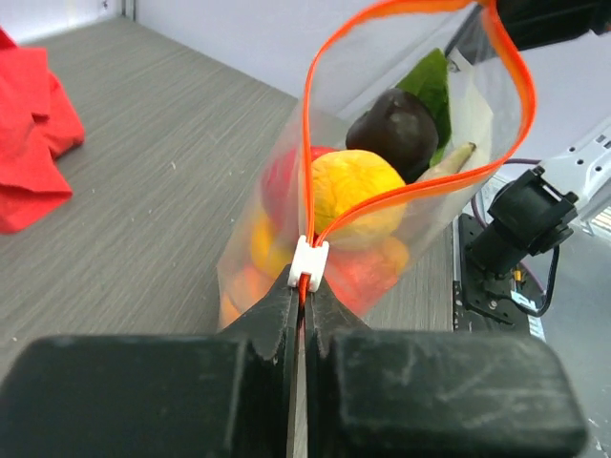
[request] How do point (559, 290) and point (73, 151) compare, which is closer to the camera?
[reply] Point (73, 151)
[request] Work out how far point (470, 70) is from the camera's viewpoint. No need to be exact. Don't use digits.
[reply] Nine inches
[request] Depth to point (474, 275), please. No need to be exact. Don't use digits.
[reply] Twenty inches
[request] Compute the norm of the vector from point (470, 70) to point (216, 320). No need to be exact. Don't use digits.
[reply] Eleven inches
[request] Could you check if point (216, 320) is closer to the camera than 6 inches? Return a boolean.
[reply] False
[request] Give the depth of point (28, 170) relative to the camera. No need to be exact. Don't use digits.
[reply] Fourteen inches
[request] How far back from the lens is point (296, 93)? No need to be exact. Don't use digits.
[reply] Thirty inches
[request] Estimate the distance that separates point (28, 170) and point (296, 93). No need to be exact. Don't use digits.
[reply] Twenty-one inches
